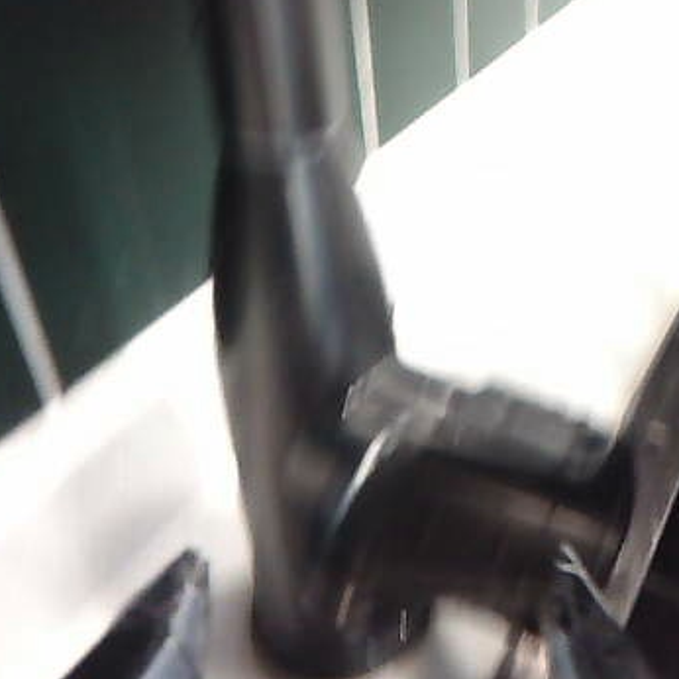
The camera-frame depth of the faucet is 17.6 cm.
